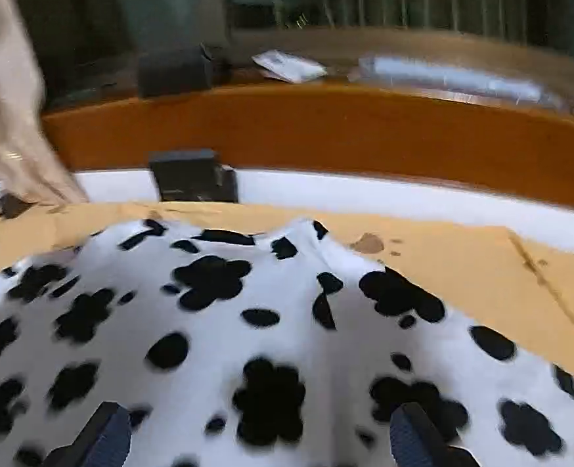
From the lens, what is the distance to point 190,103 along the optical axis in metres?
0.53

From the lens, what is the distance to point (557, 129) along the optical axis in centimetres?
38.7

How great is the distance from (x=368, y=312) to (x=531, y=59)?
41.6 centimetres

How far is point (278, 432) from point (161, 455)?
79mm

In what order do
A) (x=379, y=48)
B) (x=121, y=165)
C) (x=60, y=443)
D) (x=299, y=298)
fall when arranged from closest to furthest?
(x=60, y=443)
(x=299, y=298)
(x=379, y=48)
(x=121, y=165)

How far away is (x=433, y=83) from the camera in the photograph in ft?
1.40

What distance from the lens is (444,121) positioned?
43.9 cm

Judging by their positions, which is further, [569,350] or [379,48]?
[379,48]

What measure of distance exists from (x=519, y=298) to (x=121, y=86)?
66.3 cm

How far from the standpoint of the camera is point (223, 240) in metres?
0.45

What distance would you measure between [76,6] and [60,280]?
64.7 centimetres

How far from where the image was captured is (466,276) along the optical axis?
0.38m

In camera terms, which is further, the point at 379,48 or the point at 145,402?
the point at 379,48

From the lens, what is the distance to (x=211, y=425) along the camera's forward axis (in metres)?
0.24

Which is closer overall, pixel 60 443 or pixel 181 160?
pixel 60 443

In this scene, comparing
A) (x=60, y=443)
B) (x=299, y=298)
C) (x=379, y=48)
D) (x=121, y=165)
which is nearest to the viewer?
(x=60, y=443)

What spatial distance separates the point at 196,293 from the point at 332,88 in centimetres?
28.4

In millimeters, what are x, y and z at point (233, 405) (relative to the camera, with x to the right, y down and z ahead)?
(-36, 117, 258)

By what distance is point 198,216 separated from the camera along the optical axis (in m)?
0.52

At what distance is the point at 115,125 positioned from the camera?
1.926ft

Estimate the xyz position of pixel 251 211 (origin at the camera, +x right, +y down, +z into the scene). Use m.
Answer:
(-0.046, -0.029, 0.522)

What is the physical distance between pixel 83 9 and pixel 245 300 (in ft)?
2.53

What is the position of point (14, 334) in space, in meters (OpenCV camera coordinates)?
(-0.278, 0.094, 0.336)
